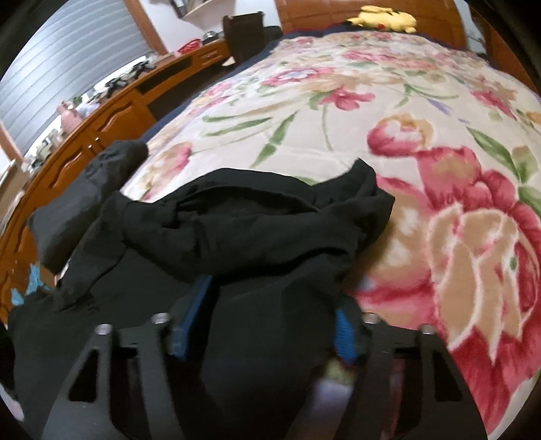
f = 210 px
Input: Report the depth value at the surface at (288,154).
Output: 9.4 inches
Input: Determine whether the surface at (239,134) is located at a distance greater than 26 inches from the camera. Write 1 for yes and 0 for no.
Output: 0
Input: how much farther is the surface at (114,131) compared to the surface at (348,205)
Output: 27.9 inches
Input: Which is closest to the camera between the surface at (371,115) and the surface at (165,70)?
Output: The surface at (371,115)
